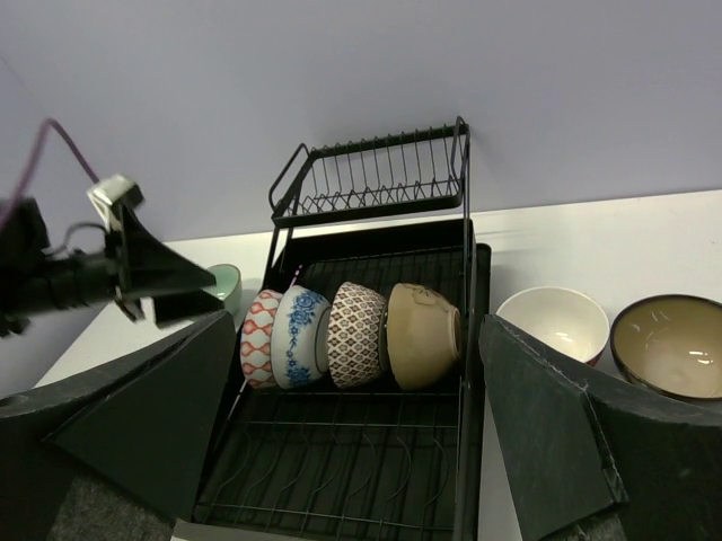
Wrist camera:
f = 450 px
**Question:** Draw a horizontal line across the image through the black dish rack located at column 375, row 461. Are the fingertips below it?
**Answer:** No.

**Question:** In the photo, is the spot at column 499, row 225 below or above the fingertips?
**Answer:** In the photo, the spot at column 499, row 225 is above the fingertips.

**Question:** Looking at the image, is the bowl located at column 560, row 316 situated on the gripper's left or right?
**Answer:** Pretty sure it's right.

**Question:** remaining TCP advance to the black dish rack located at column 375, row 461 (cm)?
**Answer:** Approximately 5.5cm.

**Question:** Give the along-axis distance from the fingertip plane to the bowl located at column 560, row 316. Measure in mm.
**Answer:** 203mm from the fingertips.

